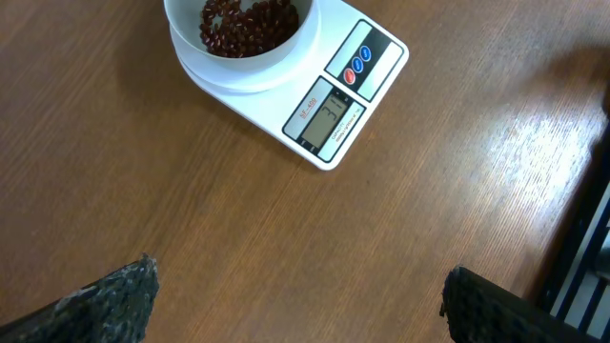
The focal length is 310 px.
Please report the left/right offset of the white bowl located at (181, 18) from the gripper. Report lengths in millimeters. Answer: Left 103 millimeters.
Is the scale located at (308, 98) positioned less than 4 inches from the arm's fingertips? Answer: No.
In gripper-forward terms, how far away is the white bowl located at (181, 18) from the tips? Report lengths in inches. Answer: 8.5 inches.
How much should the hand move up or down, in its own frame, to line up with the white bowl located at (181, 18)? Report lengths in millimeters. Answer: Up 74 millimeters.
